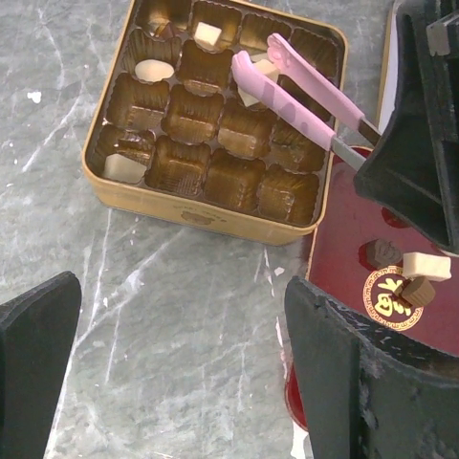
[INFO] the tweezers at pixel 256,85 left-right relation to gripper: right
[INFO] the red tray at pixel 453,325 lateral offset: 22.7 centimeters to the right
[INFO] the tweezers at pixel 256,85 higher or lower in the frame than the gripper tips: higher
